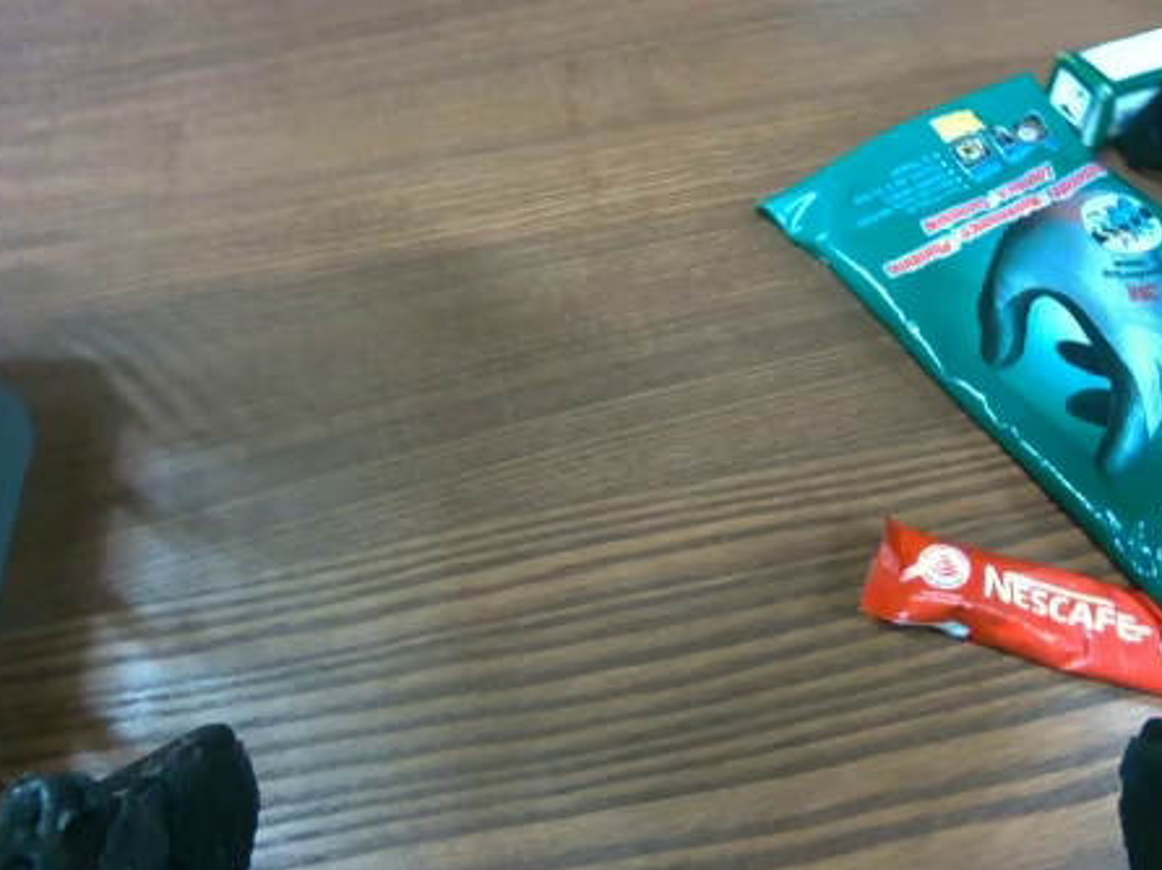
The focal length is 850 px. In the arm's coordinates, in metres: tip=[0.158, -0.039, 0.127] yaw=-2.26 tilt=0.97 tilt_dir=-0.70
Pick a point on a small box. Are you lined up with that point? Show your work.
Small box: at (1111, 76)
Spot straight below the gripper: (676, 867)
Gap right in the picture: about 0.164 m
Gap up in the picture: about 0.283 m
Picture right, in the arm's axes = (cos(yaw), sin(yaw)) = (cos(-2.26), sin(-2.26)) = (-0.636, -0.772)
Picture up, in the arm's axes = (-sin(yaw), cos(yaw)) = (0.772, -0.636)
Move = gap right * picture right + gap up * picture up = 0.164 * (-0.636, -0.772) + 0.283 * (0.772, -0.636) = (0.114, -0.307) m
Target = tip + move = (0.158, -0.039) + (0.114, -0.307) = (0.272, -0.346) m
Length of the move = sqrt(0.114^2 + (-0.307)^2) = 0.327 m
Lined up (within 0.02 m)? 0.327 >= 0.02, so no
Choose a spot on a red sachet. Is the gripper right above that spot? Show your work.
Red sachet: at (1030, 610)
Spot straight below the gripper: (676, 867)
Gap right in the picture: about 0.100 m
Gap up in the picture: about 0.068 m
Picture right, in the arm's axes = (cos(yaw), sin(yaw)) = (cos(-2.26), sin(-2.26)) = (-0.636, -0.772)
Picture up, in the arm's axes = (-sin(yaw), cos(yaw)) = (0.772, -0.636)
Move = gap right * picture right + gap up * picture up = 0.100 * (-0.636, -0.772) + 0.068 * (0.772, -0.636) = (-0.011, -0.120) m
Target = tip + move = (0.158, -0.039) + (-0.011, -0.120) = (0.147, -0.159) m
Length of the move = sqrt((-0.011)^2 + (-0.120)^2) = 0.121 m
Lined up (within 0.02 m)? 0.121 >= 0.02, so no
